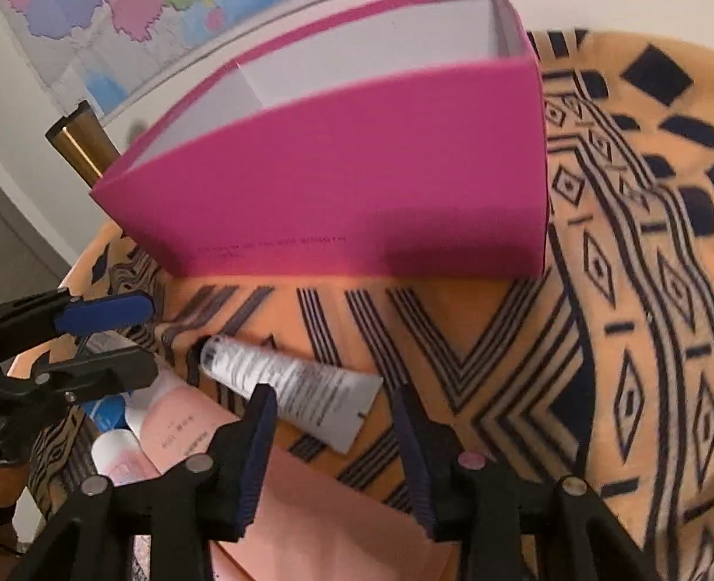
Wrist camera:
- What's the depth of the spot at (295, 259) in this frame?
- Roughly 20.5 centimeters.
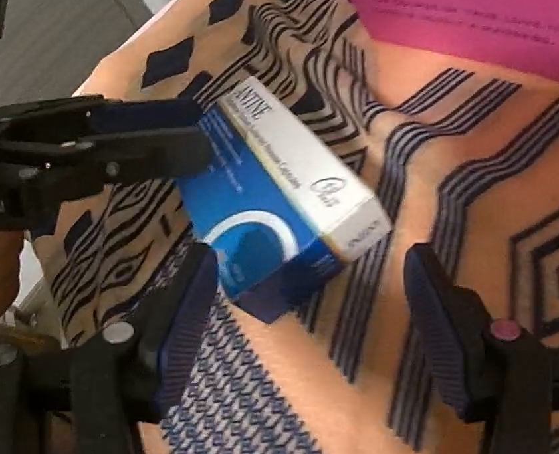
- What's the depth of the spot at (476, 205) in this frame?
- Roughly 13.2 centimeters.
